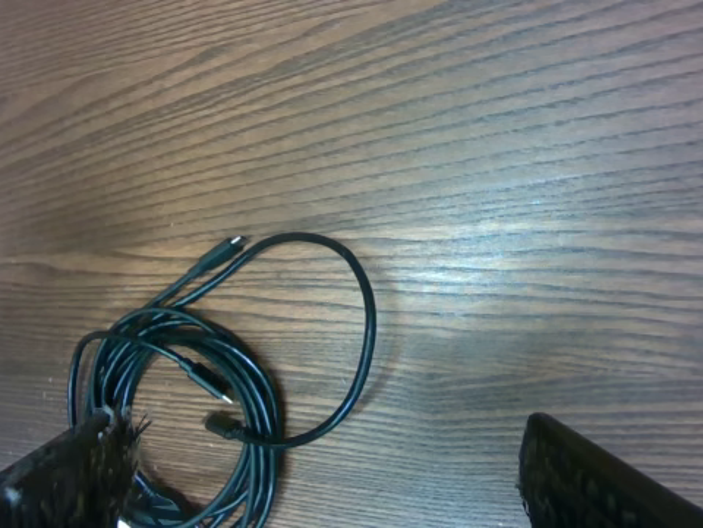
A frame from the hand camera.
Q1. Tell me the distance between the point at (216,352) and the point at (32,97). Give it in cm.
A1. 23.6 cm

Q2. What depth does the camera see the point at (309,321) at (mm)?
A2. 256 mm

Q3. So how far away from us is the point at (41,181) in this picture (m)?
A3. 0.321 m

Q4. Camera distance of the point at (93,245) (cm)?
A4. 30.4 cm

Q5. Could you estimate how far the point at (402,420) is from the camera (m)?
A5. 0.239 m

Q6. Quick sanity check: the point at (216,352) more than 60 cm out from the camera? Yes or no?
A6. no

